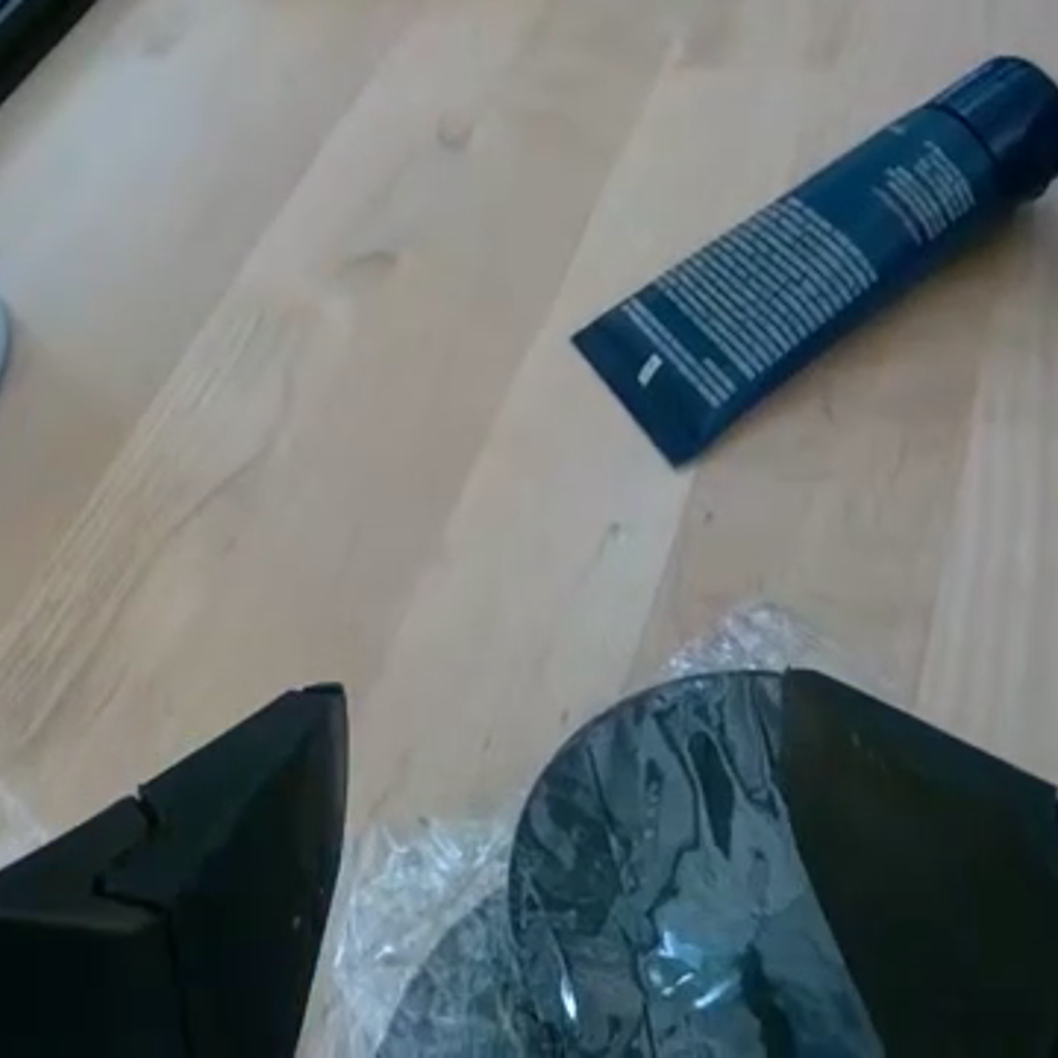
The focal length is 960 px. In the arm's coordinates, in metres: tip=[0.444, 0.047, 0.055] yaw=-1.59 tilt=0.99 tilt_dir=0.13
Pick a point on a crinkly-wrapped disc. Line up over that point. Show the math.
Crinkly-wrapped disc: pixel (683, 853)
Spot straight below the gripper: (597, 828)
Gap right in the image ≈ 0.012 m
Gap up in the image ≈ -0.005 m
Image right, in the arm's axes = (cos(yaw), sin(yaw)) = (cos(-1.59), sin(-1.59)) = (-0.019, -1.000)
Image up, in the arm's axes = (-sin(yaw), cos(yaw)) = (1.000, -0.019)
Move = gap right · image right + gap up · image up = 0.012 · (-0.019, -1.000) + (-0.005) · (1.000, -0.019) = (-0.005, -0.012) m
Target = tip + move = (0.444, 0.047) + (-0.005, -0.012) = (0.439, 0.035) m
Length of the move = √((-0.005)² + (-0.012)²) = 0.013 m
Lined up to begin with (within 0.02 m)? 0.013 < 0.02, so yes
